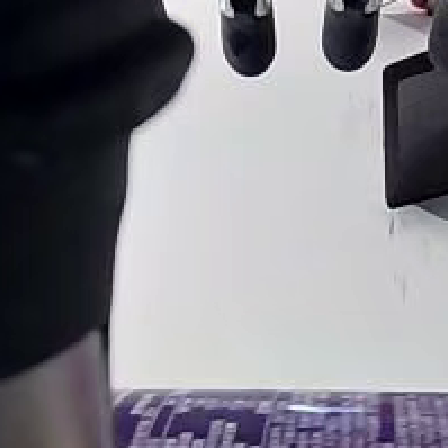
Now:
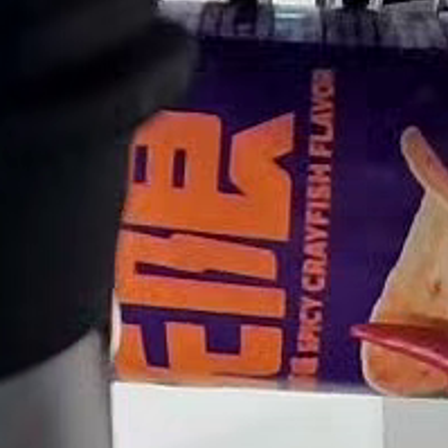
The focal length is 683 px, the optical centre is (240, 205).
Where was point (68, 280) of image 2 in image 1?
on the gripper
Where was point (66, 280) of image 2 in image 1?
on the gripper
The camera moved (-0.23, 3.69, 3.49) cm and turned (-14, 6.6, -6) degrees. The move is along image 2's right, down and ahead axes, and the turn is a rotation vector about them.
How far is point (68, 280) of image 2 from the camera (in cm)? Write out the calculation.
Match in image 1: it moves with the camera, so can't triangulate
Depth by eye ≈ 6.5 cm
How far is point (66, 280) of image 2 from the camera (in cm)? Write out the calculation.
Match in image 1: it moves with the camera, so can't triangulate
Depth by eye ≈ 6.5 cm
